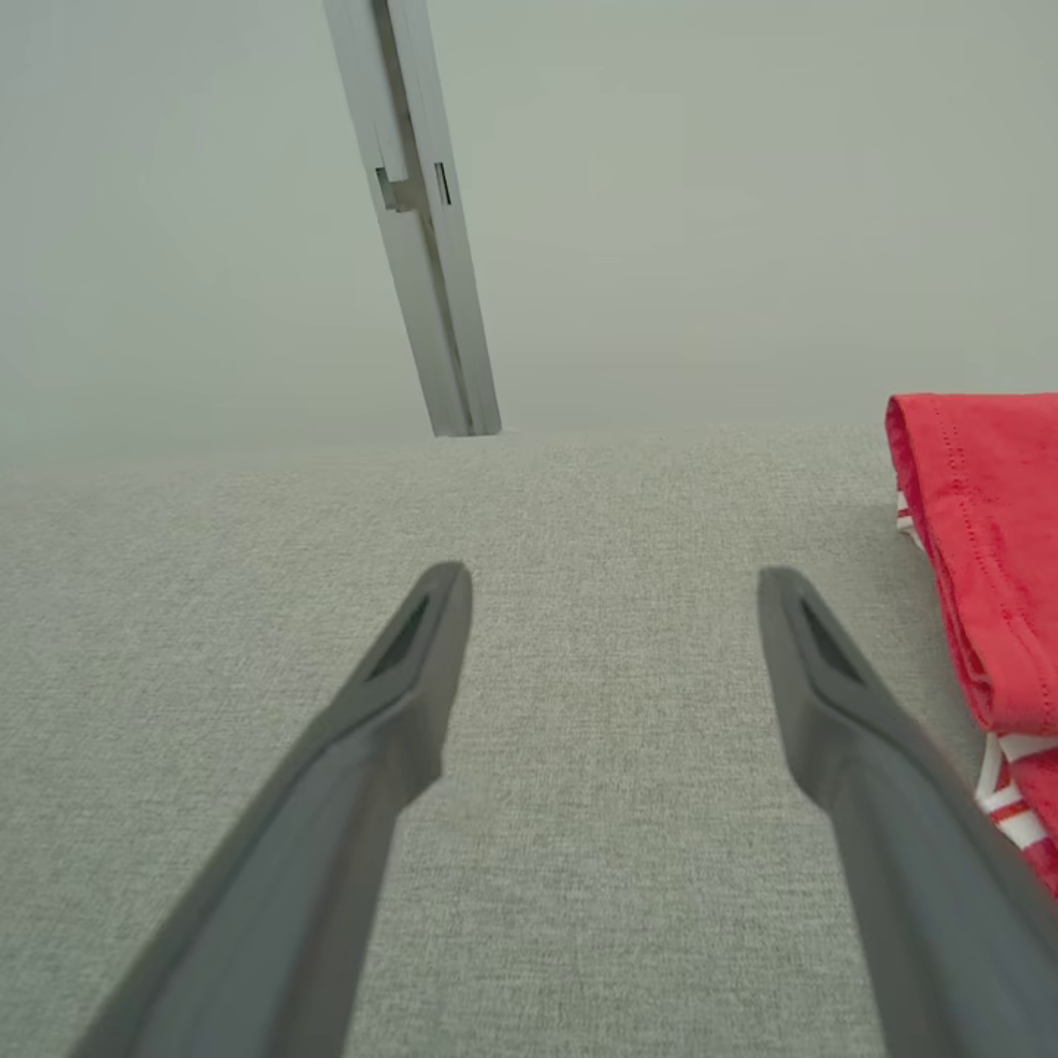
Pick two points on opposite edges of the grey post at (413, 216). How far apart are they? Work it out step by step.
Real size ≈ 8.3 cm
Opposite edges: (379, 223), (465, 206)
Size in pixels = √((465 − 379)² + (223 − 206)²) = 88 px
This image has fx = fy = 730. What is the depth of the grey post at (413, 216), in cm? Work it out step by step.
Depth = focal length × real size / size in pixels = 730 × 8.3 / 88 = 68.9 cm
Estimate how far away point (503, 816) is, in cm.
21.7
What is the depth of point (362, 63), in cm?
60.8
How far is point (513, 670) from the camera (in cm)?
26.5
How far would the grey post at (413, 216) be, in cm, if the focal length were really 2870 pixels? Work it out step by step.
Depth = focal length × real size / size in pixels = 2870 × 8.3 / 88 = 270.7 cm
